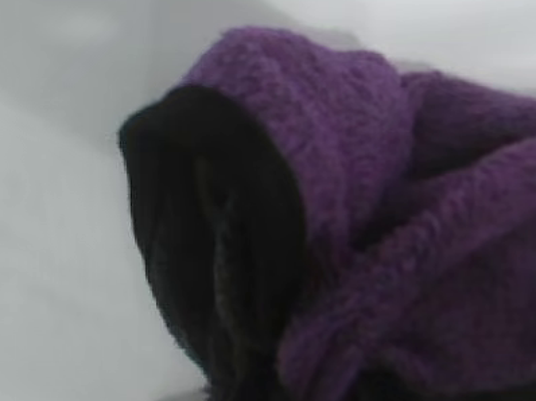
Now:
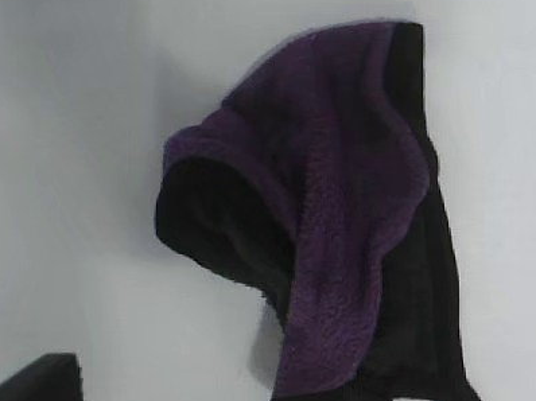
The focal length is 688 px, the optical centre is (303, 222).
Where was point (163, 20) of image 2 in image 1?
out of view
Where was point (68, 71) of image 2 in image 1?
out of view
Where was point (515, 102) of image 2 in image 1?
out of view
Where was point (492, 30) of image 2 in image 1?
out of view
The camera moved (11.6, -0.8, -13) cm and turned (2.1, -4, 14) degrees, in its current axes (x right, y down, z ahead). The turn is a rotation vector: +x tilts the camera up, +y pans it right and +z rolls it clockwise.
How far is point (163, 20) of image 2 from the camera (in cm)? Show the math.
Same point in image 1: out of view, so can't triangulate
Depth by eye ~ 23.0 cm
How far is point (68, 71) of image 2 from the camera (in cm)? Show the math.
Same point in image 1: out of view, so can't triangulate
Depth by eye ~ 23.7 cm
